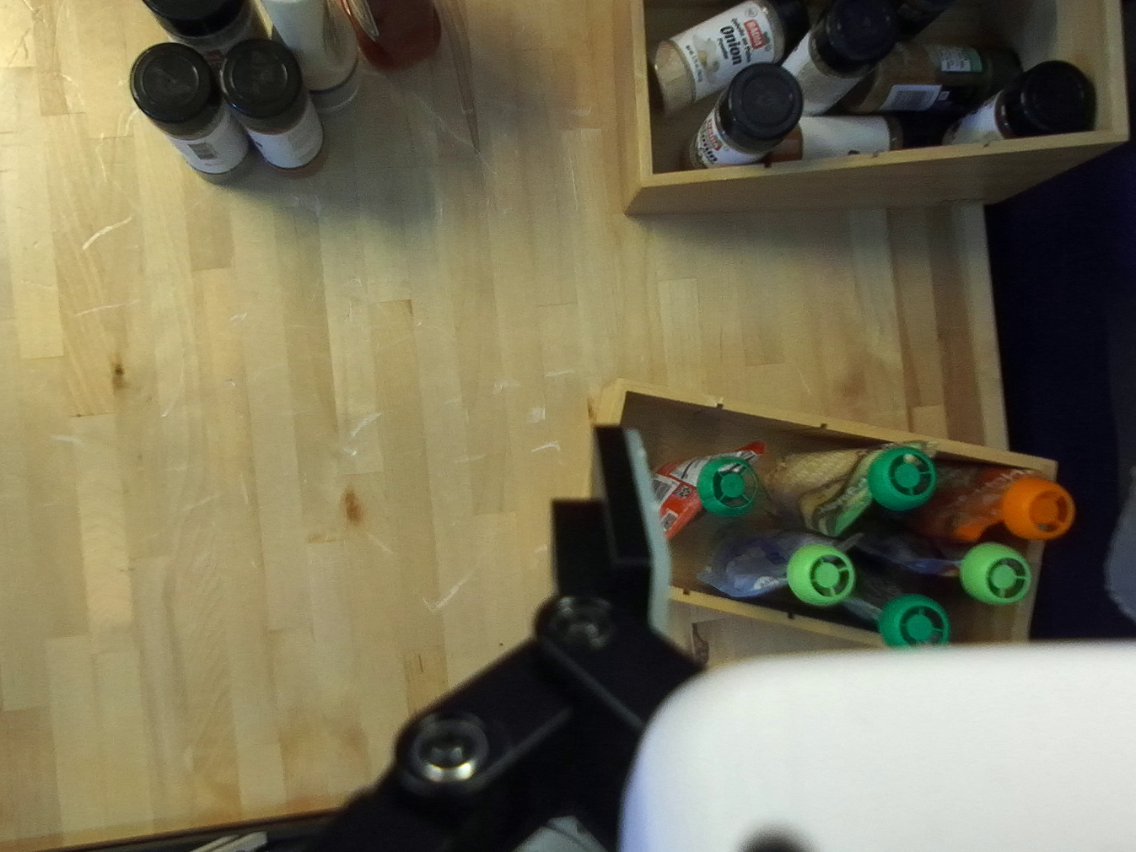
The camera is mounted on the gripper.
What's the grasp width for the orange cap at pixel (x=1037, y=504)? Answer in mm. roughly 36 millimeters
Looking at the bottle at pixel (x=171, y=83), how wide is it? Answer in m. I'd say 0.039 meters.
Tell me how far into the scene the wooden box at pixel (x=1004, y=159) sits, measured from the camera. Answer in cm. Maybe 52.4 centimeters.
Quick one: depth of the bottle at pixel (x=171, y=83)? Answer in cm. Close to 47.8 centimeters.
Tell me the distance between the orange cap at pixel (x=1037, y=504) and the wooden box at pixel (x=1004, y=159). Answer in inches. Estimated: 8.4 inches.
